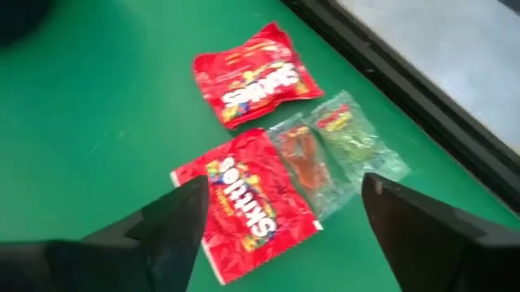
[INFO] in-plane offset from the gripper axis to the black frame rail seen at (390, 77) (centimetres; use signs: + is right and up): [8, 4]
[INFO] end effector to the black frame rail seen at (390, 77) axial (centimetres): 9
